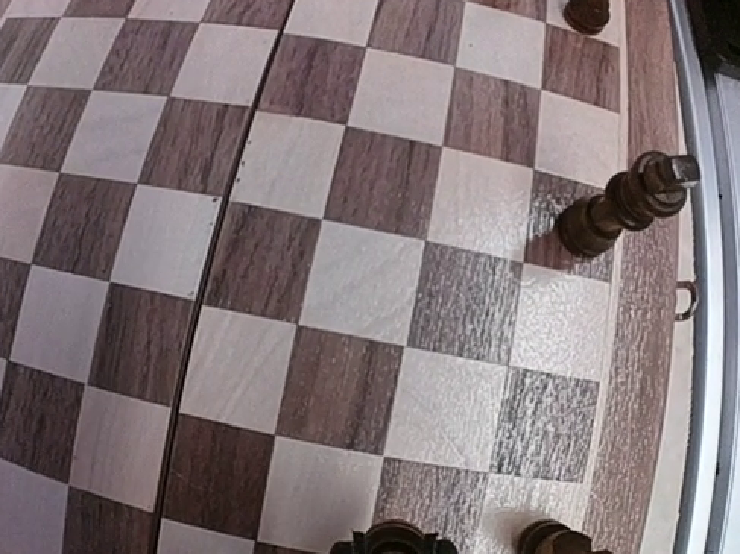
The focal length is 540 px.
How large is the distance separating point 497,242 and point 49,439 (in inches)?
5.73

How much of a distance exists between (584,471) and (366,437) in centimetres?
6.5

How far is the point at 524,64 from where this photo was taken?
168mm

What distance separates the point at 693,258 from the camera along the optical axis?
18.5 centimetres

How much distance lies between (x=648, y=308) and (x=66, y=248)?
0.181 metres

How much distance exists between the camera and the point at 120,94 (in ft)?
0.518

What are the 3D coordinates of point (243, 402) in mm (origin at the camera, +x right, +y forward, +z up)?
(-34, 140, -34)

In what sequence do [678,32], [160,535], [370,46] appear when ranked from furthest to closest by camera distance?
[678,32]
[370,46]
[160,535]

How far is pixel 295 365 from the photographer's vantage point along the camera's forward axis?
0.143 metres

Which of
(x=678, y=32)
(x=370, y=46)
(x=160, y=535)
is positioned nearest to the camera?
(x=160, y=535)

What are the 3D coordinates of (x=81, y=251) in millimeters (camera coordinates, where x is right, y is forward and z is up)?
(-87, 147, 8)

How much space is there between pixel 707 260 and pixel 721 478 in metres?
0.087

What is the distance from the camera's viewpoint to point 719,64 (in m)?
0.200

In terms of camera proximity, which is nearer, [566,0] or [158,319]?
[158,319]

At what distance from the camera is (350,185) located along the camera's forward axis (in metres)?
0.155

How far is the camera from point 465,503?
0.138m

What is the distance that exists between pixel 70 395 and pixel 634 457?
169 millimetres

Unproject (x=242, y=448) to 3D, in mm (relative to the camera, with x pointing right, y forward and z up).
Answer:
(-35, 138, -46)

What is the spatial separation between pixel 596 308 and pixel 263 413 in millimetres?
102

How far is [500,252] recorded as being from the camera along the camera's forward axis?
6.04 inches

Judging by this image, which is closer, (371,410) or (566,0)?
(371,410)

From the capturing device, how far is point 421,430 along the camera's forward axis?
0.142m

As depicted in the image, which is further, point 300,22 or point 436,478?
point 300,22
